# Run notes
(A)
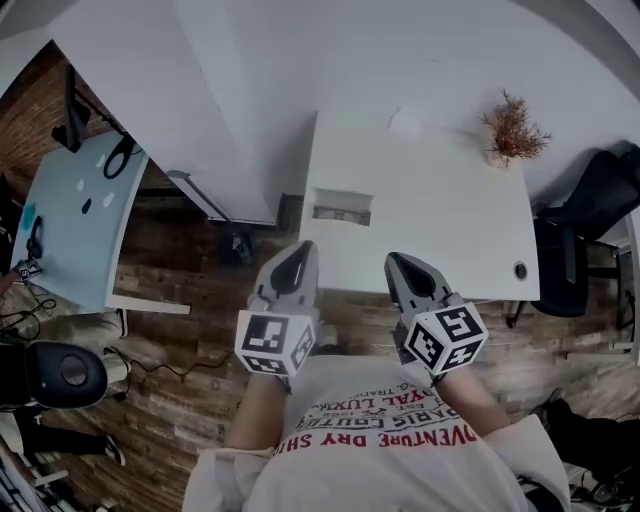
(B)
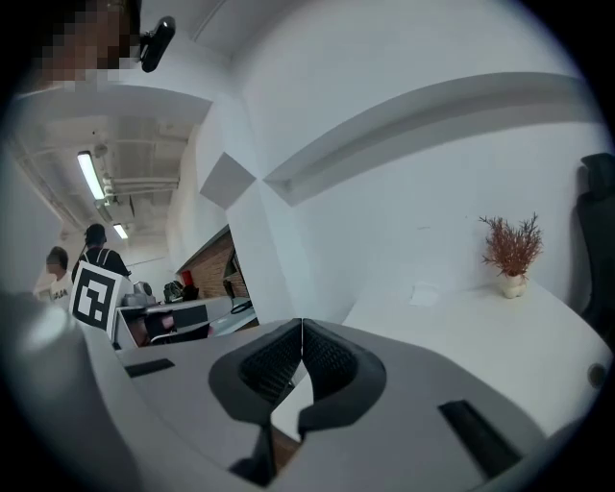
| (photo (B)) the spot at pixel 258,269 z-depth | 77.9 cm |
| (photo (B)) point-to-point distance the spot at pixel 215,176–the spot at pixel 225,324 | 90.7 cm |
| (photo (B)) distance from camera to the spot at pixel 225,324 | 82.3 cm |
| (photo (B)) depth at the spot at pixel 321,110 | 43.3 cm |
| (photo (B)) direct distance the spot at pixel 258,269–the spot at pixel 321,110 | 80.1 cm |
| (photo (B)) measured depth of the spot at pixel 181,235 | 214.0 cm |
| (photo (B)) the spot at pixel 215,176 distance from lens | 65.2 cm |
